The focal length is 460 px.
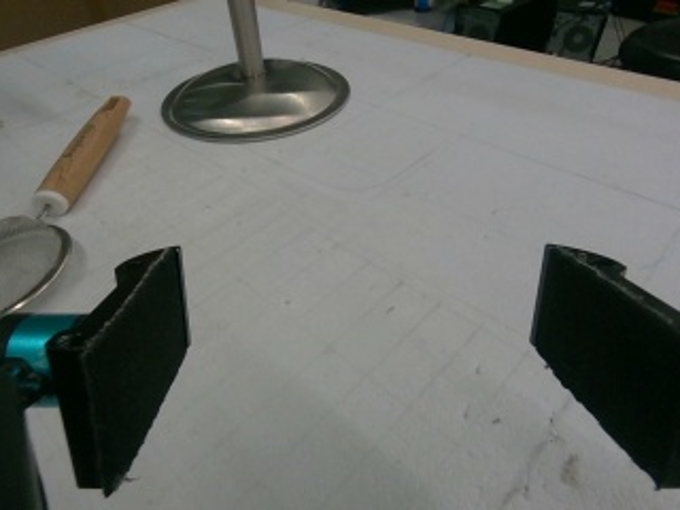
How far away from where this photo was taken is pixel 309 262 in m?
0.220

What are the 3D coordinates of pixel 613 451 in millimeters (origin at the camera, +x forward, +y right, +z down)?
(152, 87, 63)

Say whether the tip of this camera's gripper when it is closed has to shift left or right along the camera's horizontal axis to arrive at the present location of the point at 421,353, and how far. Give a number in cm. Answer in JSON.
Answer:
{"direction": "right", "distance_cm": 2.9}

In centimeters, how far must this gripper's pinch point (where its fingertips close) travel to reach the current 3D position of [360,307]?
8.8

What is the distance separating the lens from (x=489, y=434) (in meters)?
0.156

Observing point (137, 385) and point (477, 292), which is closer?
point (137, 385)

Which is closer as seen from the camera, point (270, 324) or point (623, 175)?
point (270, 324)

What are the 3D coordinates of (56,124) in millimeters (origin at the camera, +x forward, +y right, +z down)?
(343, -220, -101)

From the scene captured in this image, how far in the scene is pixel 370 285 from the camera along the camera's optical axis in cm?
20.8

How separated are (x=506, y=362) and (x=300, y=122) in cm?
21.6

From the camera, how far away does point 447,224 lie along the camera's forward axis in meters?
0.238

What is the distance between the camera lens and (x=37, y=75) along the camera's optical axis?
16.71 inches

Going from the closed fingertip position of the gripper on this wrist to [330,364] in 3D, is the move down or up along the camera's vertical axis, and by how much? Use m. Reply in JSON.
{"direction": "down", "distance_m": 0.036}

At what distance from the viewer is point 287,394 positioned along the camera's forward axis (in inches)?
6.65

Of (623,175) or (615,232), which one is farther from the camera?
(623,175)

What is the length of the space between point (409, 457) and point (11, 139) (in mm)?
355

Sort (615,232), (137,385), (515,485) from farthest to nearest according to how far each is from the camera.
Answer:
(615,232) > (515,485) > (137,385)

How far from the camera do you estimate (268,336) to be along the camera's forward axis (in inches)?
7.43

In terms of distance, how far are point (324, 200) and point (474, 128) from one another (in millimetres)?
125

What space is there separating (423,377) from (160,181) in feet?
0.646

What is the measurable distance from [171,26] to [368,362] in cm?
50.1

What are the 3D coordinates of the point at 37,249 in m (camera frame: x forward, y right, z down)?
(0.228, -0.156, -0.003)

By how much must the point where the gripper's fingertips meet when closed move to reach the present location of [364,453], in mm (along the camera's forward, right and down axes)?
(40, 6, 59)

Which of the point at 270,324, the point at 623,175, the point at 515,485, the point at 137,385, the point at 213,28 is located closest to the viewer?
the point at 137,385

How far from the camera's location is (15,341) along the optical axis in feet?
0.228

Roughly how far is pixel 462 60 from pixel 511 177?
18.2 cm

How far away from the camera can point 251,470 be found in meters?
0.149
